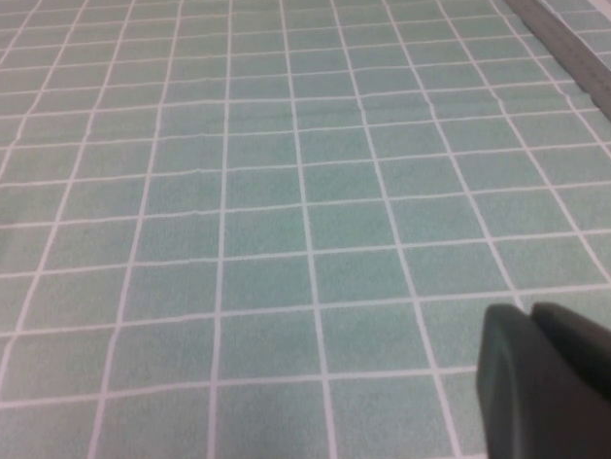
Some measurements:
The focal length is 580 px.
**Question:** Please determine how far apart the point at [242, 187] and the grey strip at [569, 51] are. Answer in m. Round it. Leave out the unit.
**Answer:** 0.29

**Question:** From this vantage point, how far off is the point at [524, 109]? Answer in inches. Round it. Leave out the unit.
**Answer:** 16

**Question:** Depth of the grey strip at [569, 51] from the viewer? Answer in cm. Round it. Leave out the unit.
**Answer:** 47

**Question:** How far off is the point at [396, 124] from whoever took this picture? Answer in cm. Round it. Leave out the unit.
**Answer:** 40

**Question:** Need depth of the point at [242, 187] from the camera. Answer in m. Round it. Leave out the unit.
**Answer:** 0.35

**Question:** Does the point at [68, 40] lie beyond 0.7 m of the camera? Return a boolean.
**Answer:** false

